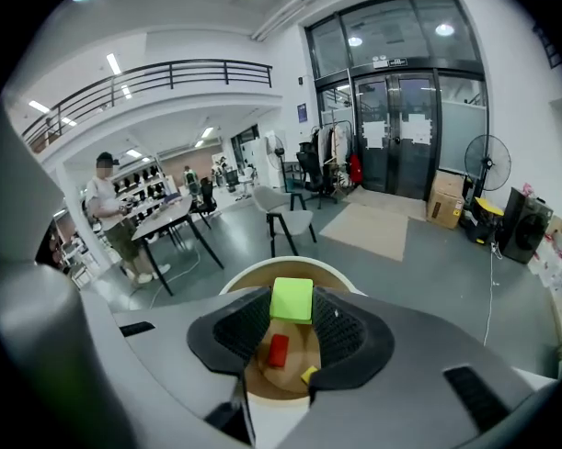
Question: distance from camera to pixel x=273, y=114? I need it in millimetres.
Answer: 3519 millimetres or so.

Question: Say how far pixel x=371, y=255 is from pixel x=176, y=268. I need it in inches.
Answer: ~96.4 inches

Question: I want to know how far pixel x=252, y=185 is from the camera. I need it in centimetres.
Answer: Roughly 527.0 centimetres.

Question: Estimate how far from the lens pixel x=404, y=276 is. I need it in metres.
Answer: It's 0.960 metres away.

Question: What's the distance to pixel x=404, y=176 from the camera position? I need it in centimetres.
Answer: Pixel x=404, y=176 sits about 206.7 centimetres away.

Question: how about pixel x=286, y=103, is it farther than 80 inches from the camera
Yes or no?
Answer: yes

